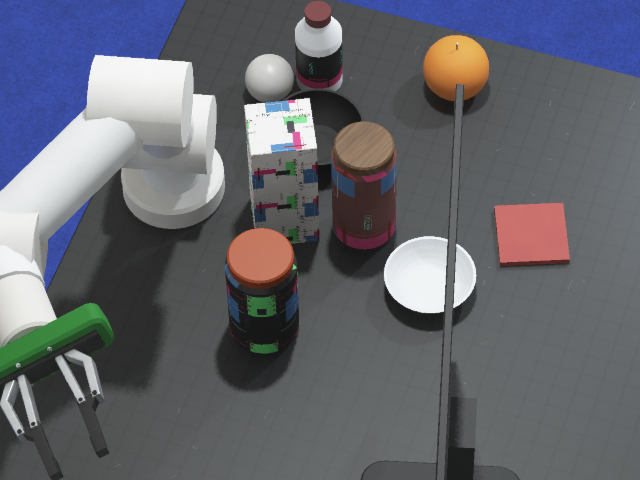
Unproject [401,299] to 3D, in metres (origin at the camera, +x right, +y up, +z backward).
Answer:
(0.090, -0.065, -2.885)

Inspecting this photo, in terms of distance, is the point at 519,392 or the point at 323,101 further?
the point at 323,101

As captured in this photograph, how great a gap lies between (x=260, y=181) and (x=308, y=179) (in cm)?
5.3

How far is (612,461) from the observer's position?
9.124 ft

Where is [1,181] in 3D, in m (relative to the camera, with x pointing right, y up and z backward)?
(-0.500, 0.092, -4.125)

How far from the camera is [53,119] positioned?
419.3 centimetres

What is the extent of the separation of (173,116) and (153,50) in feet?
5.42

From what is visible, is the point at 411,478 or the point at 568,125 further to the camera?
the point at 568,125

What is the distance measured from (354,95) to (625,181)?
0.33 meters

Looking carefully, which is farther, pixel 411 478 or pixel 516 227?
pixel 516 227

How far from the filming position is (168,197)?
9.653 ft

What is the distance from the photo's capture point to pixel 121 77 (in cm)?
263.8

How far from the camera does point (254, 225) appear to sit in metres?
2.94

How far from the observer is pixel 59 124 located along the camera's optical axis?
418.7cm

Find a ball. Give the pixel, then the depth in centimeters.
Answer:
[269, 78], 301.6 centimeters

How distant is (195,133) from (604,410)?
53.4 centimetres

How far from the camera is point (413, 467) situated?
2.77 meters

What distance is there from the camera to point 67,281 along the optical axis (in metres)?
2.92

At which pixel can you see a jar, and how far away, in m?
(262, 290), 2.762 m
